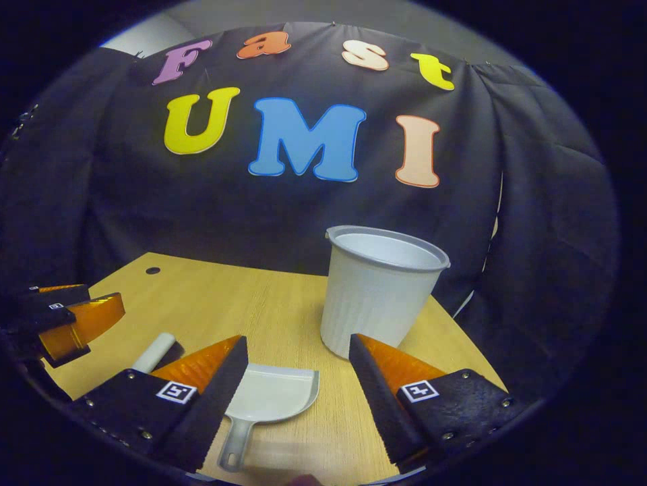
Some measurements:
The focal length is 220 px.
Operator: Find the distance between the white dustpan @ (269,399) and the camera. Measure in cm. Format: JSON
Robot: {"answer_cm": 23.5}
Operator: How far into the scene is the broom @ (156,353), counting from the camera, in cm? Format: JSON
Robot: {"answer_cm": 21.4}
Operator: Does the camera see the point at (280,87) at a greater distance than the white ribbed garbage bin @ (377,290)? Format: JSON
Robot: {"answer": true}
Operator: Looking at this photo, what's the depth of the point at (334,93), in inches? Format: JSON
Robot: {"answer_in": 21.8}
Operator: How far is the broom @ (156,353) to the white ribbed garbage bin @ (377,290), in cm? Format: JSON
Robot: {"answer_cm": 35.7}
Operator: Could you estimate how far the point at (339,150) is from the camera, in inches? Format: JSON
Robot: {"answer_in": 24.4}
